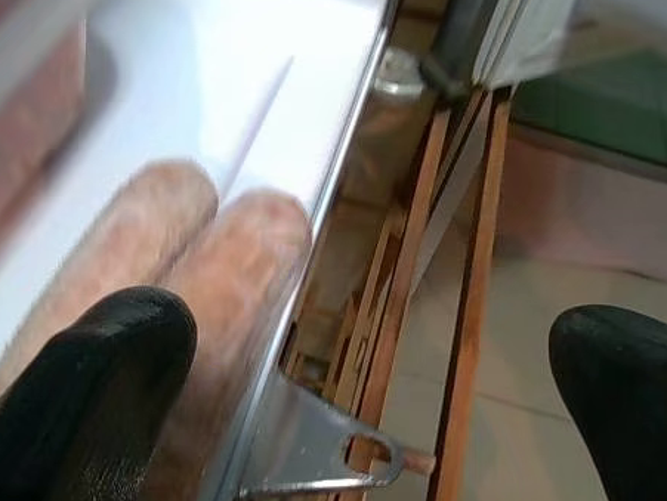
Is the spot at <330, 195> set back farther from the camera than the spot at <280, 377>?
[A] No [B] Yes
[B] Yes
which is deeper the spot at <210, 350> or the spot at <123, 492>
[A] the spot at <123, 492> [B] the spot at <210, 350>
[B] the spot at <210, 350>
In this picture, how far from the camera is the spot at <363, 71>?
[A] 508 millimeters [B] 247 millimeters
[B] 247 millimeters
